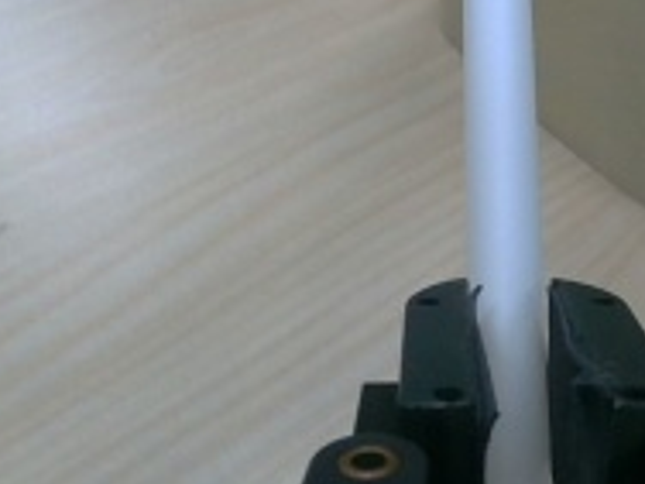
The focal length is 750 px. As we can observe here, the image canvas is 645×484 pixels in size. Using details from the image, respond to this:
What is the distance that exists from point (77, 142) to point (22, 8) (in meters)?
0.079

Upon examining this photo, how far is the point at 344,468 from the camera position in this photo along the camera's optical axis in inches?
2.76

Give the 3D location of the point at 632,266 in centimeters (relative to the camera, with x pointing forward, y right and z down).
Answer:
(22.2, 9.7, 0.7)

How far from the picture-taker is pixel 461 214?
0.241m

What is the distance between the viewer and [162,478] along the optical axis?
19.8cm

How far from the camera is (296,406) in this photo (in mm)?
206

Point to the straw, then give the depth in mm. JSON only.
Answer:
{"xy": [502, 142], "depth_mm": 113}

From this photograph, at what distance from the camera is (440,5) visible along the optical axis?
0.940ft

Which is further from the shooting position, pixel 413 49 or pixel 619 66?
pixel 413 49

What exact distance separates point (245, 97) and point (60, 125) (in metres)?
0.063

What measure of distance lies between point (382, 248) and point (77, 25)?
0.517 ft

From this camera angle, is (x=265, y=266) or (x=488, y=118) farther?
(x=265, y=266)

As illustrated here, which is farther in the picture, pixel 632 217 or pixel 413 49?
pixel 413 49

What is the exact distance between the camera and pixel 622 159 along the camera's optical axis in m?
0.231

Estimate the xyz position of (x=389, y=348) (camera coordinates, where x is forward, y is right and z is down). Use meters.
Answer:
(0.214, 0.020, 0.031)

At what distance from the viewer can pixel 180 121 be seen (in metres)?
0.274

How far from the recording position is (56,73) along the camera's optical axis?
29.4 centimetres

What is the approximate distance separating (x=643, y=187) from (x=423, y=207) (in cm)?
7.2
